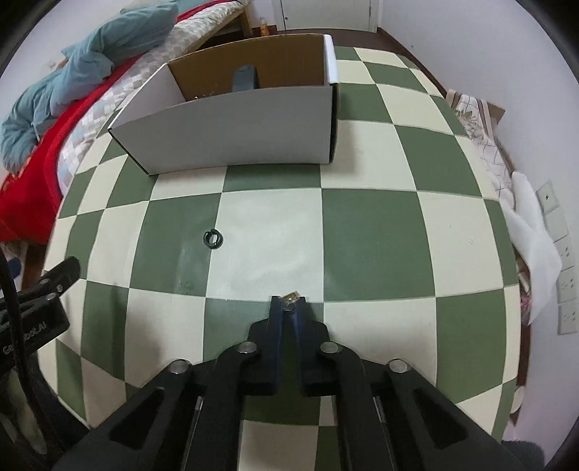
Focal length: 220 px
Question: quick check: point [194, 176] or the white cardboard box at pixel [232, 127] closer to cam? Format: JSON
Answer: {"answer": "white cardboard box at pixel [232, 127]"}

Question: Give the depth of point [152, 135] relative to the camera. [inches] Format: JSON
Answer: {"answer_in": 5.3}

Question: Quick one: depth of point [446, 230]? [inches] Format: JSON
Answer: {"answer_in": 5.3}

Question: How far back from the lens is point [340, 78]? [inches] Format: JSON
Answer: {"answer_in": 8.3}

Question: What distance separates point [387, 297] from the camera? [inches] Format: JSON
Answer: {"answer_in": 5.0}

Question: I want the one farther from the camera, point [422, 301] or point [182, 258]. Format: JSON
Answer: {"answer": "point [182, 258]"}

